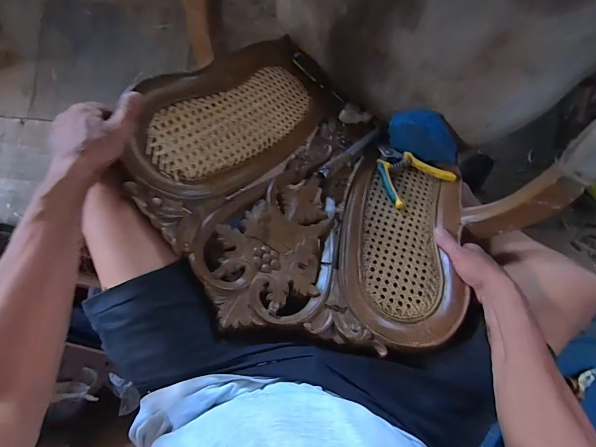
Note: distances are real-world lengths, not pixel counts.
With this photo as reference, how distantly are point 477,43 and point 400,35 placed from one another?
0.127m

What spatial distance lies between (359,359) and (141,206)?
37.0 cm

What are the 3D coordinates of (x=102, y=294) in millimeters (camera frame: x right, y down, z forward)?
(-254, 92, 398)

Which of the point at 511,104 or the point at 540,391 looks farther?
the point at 511,104

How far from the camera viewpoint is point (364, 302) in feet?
1.525

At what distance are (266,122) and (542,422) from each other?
0.555 meters

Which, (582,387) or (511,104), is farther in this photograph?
(582,387)

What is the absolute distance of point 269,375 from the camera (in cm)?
39.3

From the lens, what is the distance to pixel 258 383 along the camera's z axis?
1.258 ft

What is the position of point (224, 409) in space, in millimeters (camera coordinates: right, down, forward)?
(-81, 205, 337)

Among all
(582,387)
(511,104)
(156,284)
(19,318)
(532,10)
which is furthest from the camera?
(582,387)

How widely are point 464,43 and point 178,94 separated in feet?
1.570

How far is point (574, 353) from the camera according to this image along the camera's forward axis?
680mm

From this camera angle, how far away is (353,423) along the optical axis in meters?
0.303

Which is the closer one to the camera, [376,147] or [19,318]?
[19,318]

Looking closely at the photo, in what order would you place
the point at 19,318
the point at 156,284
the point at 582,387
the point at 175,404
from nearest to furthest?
the point at 19,318 → the point at 175,404 → the point at 156,284 → the point at 582,387

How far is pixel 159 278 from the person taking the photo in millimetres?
418

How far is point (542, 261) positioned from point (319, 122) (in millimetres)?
463

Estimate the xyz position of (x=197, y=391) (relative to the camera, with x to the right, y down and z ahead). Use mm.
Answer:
(-122, 204, 372)

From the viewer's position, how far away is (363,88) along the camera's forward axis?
625 mm

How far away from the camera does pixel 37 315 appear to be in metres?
0.285

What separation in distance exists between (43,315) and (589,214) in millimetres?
1336

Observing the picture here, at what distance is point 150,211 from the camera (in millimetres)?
423
